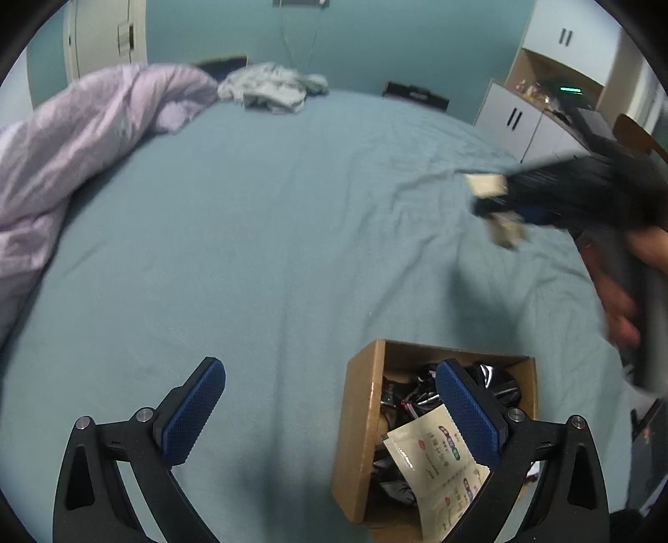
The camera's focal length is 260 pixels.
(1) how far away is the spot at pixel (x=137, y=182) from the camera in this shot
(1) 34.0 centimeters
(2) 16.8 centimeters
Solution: (1)
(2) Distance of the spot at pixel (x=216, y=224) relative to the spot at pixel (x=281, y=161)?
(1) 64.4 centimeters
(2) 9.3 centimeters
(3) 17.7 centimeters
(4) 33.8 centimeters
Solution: (3)
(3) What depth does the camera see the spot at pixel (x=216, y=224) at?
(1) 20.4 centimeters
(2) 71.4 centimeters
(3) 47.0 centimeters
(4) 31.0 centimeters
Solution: (4)
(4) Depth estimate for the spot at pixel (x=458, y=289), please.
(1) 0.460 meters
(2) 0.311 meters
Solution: (2)
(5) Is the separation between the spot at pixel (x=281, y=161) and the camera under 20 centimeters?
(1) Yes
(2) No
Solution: (2)
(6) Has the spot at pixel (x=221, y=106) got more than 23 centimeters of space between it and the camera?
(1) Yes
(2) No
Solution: (1)
